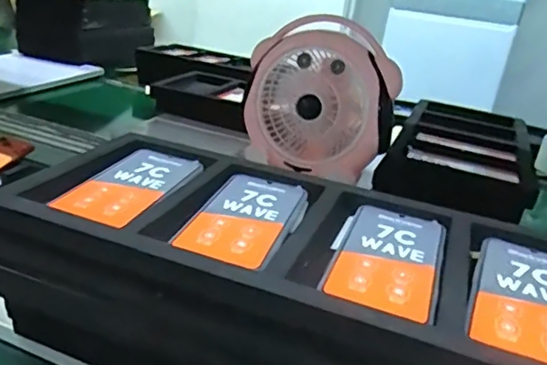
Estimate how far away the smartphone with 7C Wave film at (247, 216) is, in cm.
47.8
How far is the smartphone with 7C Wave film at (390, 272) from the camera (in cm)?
43.6
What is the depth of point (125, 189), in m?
0.512
